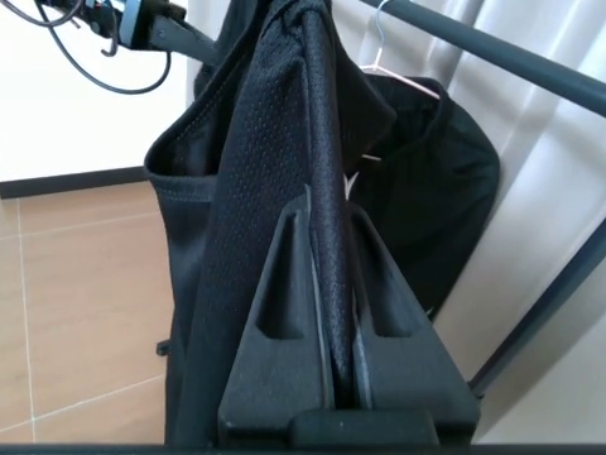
Prompt: So how far is the spot at pixel <142, 290> from the spot at pixel <495, 96>? Use centimetres. A rough figure will do.
Response: 130 cm

Prompt: From the camera's viewpoint, is the spot at pixel <142, 290> closer in than the spot at pixel <299, 164>?
Response: no

Prompt: I'd like the distance from the camera to the spot at pixel <495, 96>. Use centimetres. A rough figure will do.
Response: 55 cm

Prompt: Looking at this photo, would you say the spot at pixel <49, 80> is nearer to the camera than the spot at pixel <404, 195>?
Response: no

Prompt: Between the spot at pixel <289, 161> and the spot at pixel <404, 195>, how far is it? Use centimetres. A rough figure will do.
Response: 50 cm

Prompt: is the spot at pixel <289, 161> closer than 9.8 cm to the camera
Response: no

Prompt: is the camera less than 30 cm away from the spot at pixel <466, 120>
Response: no

Prompt: Based on this photo, what's the distance between the spot at pixel <49, 80> and the spot at pixel <299, 164>? Use centimetres. A rough figure will do.
Response: 176 cm

